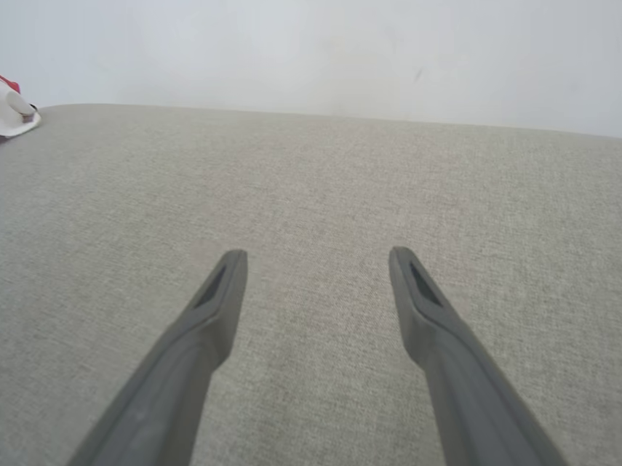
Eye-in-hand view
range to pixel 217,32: 54.9 centimetres
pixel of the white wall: 373,33
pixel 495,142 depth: 28.5 centimetres
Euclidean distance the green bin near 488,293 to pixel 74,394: Not in the image
